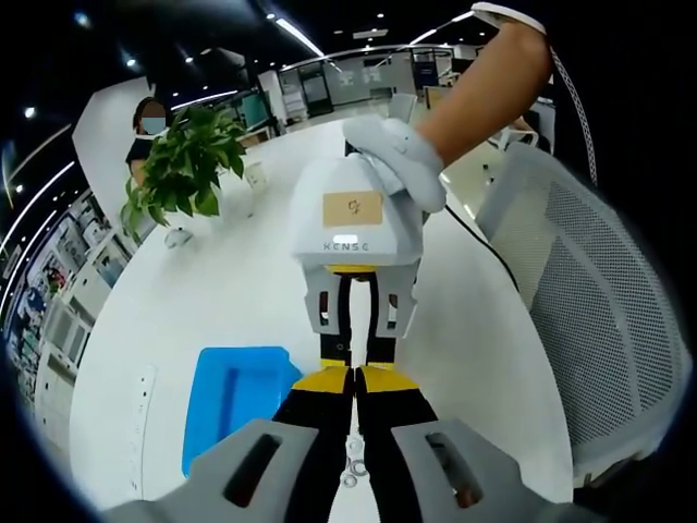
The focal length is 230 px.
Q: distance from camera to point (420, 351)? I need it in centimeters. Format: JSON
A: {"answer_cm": 22.8}
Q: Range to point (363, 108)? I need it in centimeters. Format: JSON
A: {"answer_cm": 494.6}
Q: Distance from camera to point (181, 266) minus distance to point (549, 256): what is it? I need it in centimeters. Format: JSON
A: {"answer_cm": 19.4}
